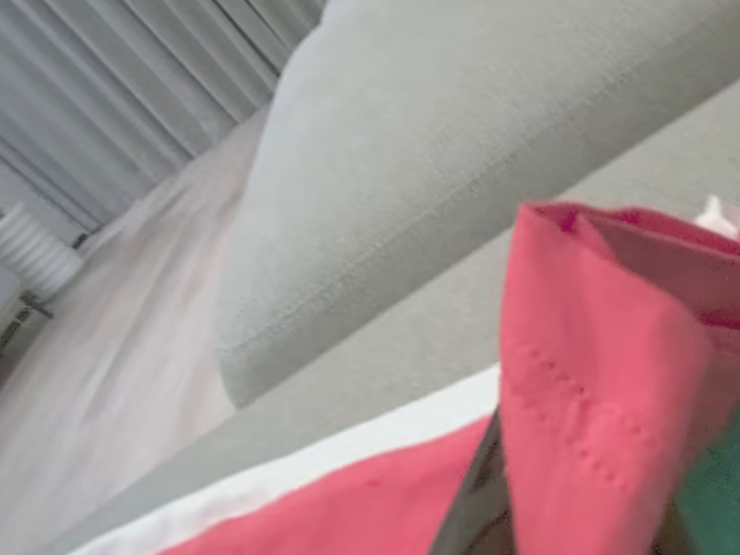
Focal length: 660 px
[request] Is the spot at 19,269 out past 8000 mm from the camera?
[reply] nope
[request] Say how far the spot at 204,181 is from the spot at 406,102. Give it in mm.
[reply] 2717
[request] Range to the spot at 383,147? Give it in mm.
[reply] 545
